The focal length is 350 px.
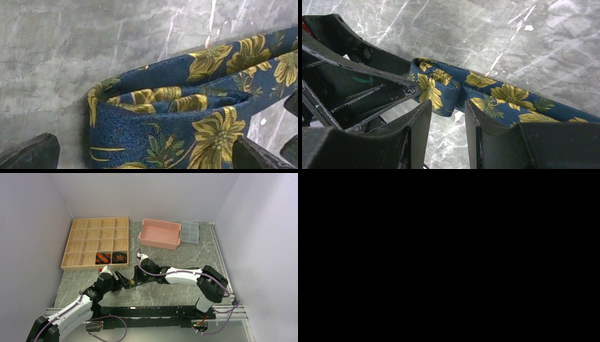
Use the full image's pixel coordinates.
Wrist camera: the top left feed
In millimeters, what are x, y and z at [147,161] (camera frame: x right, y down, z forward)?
(0, 31, 141)

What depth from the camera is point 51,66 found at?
151mm

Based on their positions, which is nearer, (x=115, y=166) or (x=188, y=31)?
(x=115, y=166)

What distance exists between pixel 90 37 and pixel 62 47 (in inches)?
0.56

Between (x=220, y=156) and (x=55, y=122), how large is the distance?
0.248ft

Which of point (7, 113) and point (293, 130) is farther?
point (293, 130)

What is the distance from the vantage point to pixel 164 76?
0.188 meters

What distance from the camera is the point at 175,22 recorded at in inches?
7.66

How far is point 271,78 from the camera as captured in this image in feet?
0.793

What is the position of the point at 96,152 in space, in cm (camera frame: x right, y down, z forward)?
(-2.2, 2.9, 14.7)

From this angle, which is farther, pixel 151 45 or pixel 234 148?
pixel 151 45

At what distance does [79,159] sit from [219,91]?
0.079 metres

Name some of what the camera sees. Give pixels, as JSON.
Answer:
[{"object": "floral tie", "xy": [172, 139]}]

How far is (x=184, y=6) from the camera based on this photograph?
0.197 m

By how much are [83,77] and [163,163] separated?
54 millimetres

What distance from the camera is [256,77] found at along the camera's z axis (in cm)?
23.0

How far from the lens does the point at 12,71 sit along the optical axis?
14.1 centimetres

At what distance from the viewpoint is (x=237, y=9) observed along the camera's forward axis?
22.9 centimetres
